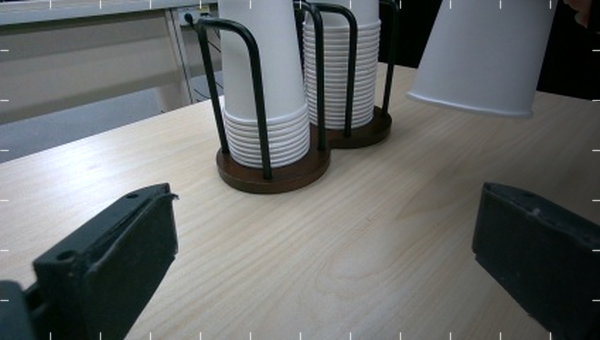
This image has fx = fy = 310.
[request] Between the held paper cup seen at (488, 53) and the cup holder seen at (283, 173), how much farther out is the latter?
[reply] Close to 0.081 m.
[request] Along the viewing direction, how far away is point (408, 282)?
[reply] Roughly 0.177 m.
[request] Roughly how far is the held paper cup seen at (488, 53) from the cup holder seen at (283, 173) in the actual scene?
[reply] Somewhere around 0.162 m.
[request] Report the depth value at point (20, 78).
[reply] About 1.193 m.
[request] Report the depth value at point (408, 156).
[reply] I'd say 0.292 m.
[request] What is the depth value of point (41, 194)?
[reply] 0.264 m, roughly.
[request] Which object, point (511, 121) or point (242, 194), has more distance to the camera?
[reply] My answer is point (511, 121).
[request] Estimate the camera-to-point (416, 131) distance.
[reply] Its depth is about 0.336 m.
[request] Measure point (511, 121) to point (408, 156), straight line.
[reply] The distance is about 0.157 m.
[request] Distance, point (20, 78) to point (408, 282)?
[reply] Looks like 1.596 m.
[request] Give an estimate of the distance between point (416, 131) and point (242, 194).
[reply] They're about 0.203 m apart.
